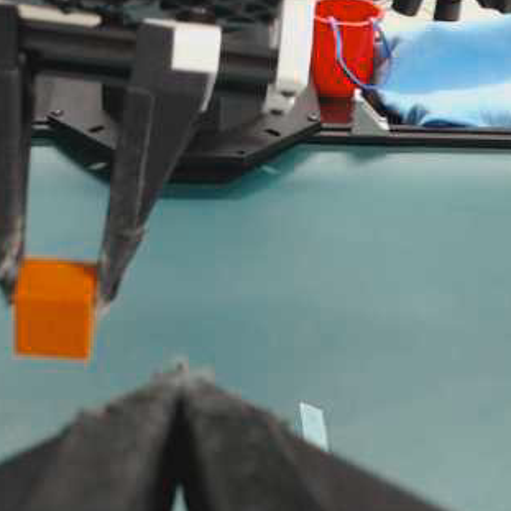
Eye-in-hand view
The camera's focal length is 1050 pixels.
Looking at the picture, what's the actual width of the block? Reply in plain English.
Close to 2.2 centimetres.
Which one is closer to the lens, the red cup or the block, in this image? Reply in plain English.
The block sits closer.
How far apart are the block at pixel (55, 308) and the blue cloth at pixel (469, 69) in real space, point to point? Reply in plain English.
Around 70.2 centimetres.
